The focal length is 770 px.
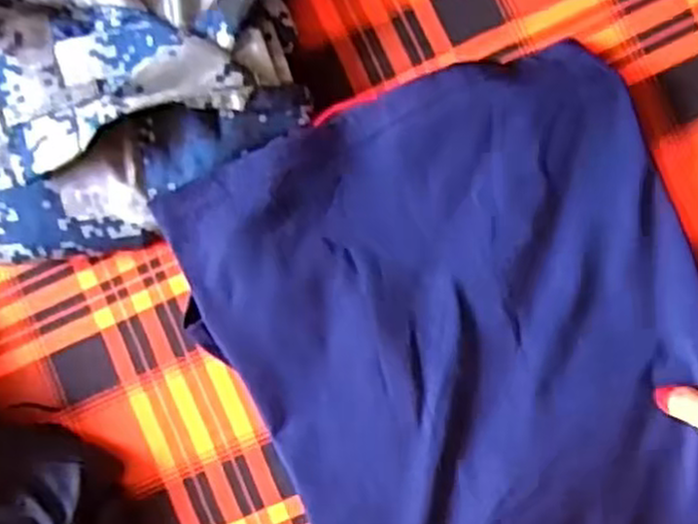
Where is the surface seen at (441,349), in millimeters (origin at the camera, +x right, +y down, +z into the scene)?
(62, 59, 504)

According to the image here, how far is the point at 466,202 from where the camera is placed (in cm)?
51.6

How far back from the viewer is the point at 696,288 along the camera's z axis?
466mm

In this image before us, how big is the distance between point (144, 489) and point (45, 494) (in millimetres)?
62

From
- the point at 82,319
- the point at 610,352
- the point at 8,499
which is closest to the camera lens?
the point at 610,352

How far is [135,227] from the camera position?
1.855 feet

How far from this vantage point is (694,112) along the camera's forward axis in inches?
20.32

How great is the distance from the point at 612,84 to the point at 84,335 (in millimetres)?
414

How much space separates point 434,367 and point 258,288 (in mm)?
130

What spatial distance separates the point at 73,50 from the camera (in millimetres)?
566

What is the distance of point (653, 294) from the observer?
481 millimetres

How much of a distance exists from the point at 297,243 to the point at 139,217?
0.111m

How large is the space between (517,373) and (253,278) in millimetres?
187

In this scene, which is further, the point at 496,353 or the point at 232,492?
the point at 232,492

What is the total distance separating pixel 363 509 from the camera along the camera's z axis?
1.652ft

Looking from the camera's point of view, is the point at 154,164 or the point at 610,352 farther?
the point at 154,164

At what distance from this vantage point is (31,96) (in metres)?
0.560

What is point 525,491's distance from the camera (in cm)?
46.3

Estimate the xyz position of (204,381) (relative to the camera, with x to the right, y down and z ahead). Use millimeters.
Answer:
(-100, 88, 568)

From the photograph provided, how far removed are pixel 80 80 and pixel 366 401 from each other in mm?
278

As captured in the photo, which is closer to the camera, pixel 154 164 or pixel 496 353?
pixel 496 353

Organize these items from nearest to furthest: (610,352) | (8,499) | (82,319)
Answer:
1. (610,352)
2. (8,499)
3. (82,319)

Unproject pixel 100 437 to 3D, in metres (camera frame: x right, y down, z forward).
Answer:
(-0.174, 0.128, 0.575)
